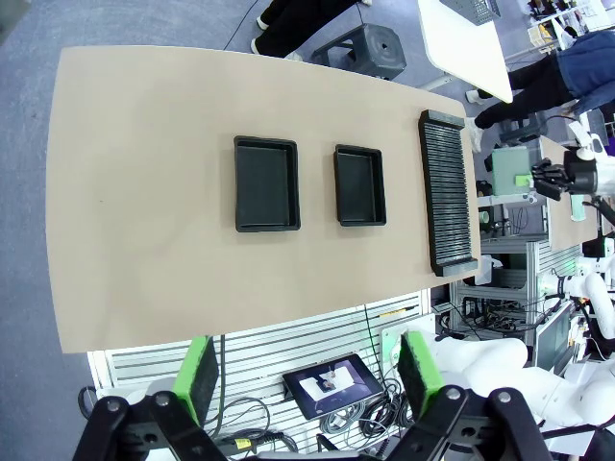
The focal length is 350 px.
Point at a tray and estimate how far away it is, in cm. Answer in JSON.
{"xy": [265, 162], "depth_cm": 71.5}
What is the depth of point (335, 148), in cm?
77.2
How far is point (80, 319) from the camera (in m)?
0.53
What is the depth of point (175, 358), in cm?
74.2
